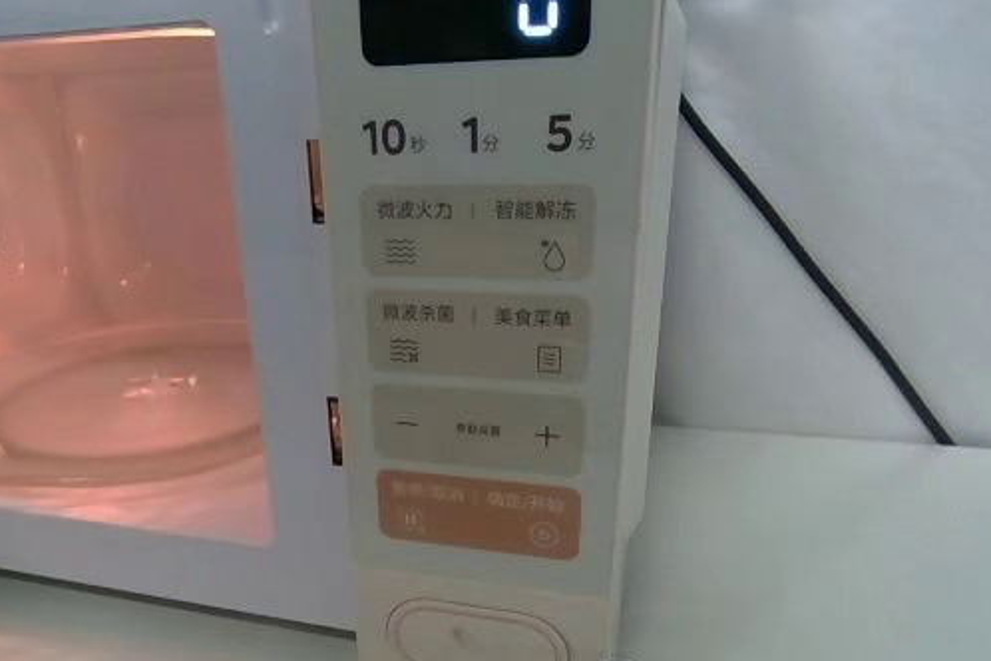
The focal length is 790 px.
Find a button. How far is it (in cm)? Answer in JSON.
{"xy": [496, 646], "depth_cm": 24.6}
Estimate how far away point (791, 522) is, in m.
0.394
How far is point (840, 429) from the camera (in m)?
0.485
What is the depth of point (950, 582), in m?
0.341
